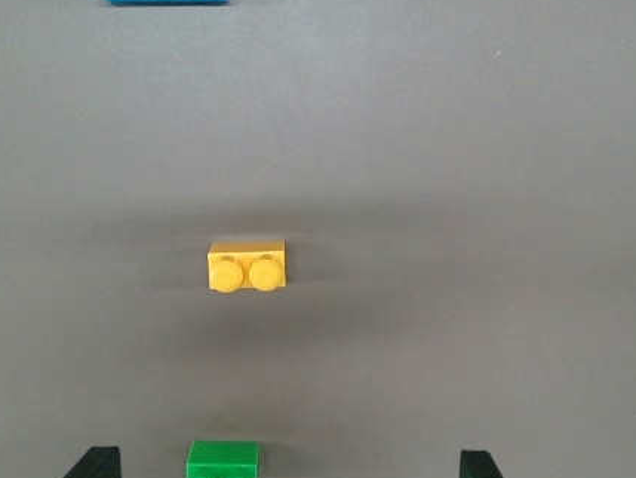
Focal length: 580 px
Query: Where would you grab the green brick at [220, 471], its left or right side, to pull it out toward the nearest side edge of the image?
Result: left
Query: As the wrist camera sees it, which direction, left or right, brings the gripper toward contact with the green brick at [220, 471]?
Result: left
